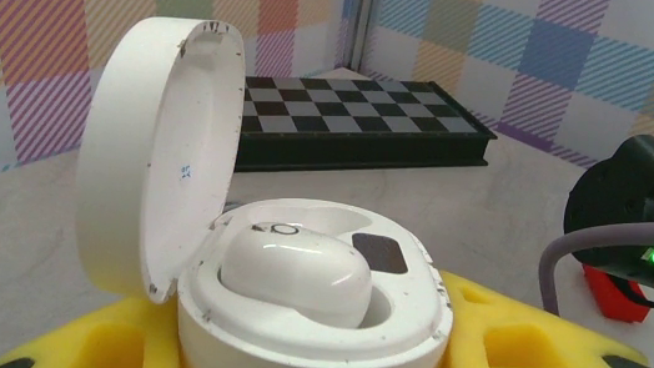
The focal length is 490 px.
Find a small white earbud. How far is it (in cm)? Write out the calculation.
Location: (295, 267)
Endpoints: (229, 245), (369, 294)
Apparent size = sqrt((369 - 229)^2 + (294 - 245)^2) = 148 px
True size ≈ 2.0 cm
Distance from the camera = focal length * true size / apparent size = 490 * 2.0 / 148 = 6.6 cm
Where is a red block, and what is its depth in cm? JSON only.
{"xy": [613, 305], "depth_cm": 41.3}
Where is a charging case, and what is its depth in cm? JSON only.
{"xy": [141, 127], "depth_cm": 5.6}
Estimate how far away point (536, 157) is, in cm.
67.7
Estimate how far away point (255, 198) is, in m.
0.51
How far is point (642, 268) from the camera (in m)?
0.23
